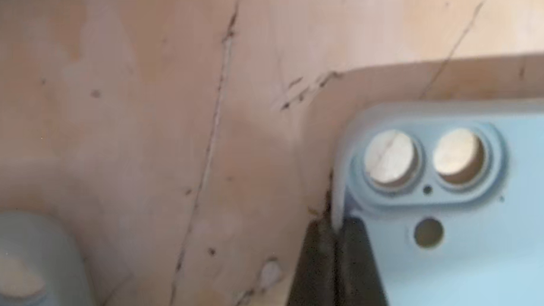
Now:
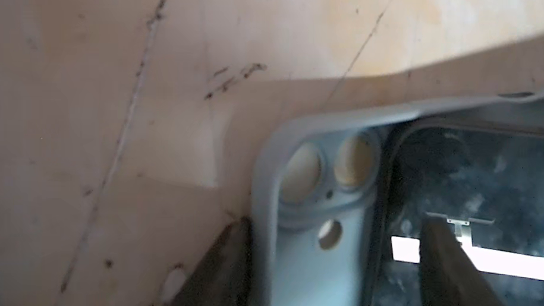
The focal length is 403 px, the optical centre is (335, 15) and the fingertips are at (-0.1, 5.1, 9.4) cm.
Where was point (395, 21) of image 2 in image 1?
[500, 10]
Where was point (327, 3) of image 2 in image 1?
[409, 0]
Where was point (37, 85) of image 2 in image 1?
[138, 102]
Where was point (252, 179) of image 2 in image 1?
[332, 179]
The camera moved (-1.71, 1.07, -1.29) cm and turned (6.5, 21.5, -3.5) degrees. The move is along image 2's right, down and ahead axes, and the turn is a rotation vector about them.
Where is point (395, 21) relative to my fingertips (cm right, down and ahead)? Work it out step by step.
Match in image 1: (500, 10)
Lens distortion: small
With the camera's turn undone = (500, 10) rotated by (-6.5, -21.5, 3.5) degrees = (339, 60)
Shift in x = 339 − 395 = -56 px
Pixels from centre = 339 − 335 = 4 px
Depth = (focal length × move right − pixels from centre × move ahead) / shift = (403 × (-1.71) − 4 × (-1.29)) / (-56) = (-689.13 − (-5.16)) / (-56) = -683.97 / (-56) = 12.2 cm
Right of the camera = (x − centre x) × depth / focal length = (395 − 335) × 12.2 / 403 = 1.8 cm
Down from the camera = (y − centre y) × depth / focal length = (21 − 15) × 12.2 / 403 = 0.2 cm
From the fingertips = (right, down, depth) − fingertips = (1.8, 0.2, 12.2) − (-0.1, 5.1, 9.4) = (1.9, -4.9, 2.8) cm
Is that point where the fingertips would close? no
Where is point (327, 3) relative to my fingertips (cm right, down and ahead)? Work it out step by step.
Match in image 1: (409, 0)
Lens distortion: small
With the camera's turn undone = (409, 0) rotated by (-6.5, -21.5, 3.5) degrees = (255, 46)
Shift in x = 255 − 327 = -72 px
Pixels from centre = 255 − 335 = -80 px
Depth = (focal length × move right − pixels from centre × move ahead) / shift = (403 × (-1.71) − (-80) × (-1.29)) / (-72) = (-689.13 − 103.2) / (-72) = -792.33 / (-72) = 11.0 cm
Right of the camera = (x − centre x) × depth / focal length = (327 − 335) × 11.0 / 403 = -0.2 cm
Down from the camera = (y − centre y) × depth / focal length = (3 − 15) × 11.0 / 403 = -0.3 cm
From the fingertips = (right, down, depth) − fingertips = (-0.2, -0.3, 11.0) − (-0.1, 5.1, 9.4) = (-0.1, -5.4, 1.6) cm
Is that point where the fingertips would close? no
